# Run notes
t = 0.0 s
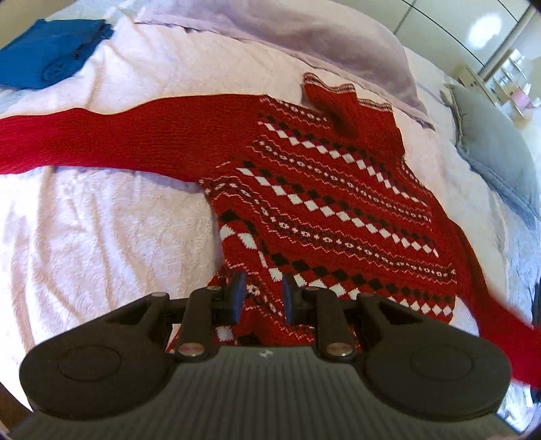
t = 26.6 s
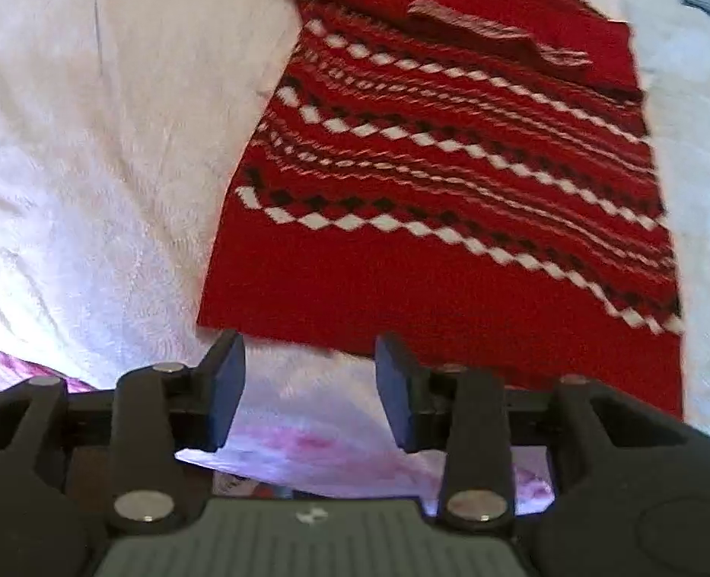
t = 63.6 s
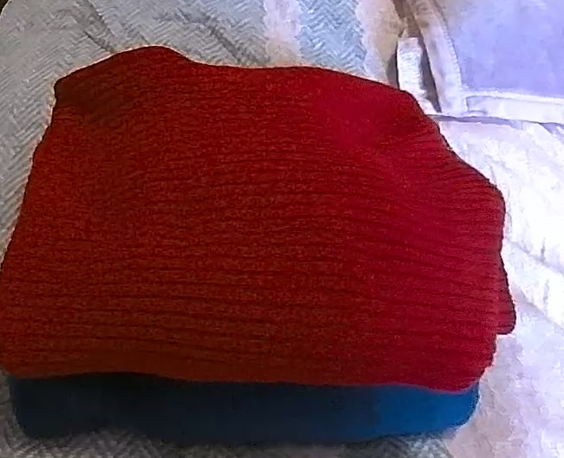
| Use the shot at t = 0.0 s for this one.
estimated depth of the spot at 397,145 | 0.40 m |
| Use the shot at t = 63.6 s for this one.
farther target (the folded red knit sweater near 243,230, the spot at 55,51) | the spot at 55,51 |
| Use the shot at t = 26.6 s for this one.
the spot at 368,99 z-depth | 0.46 m |
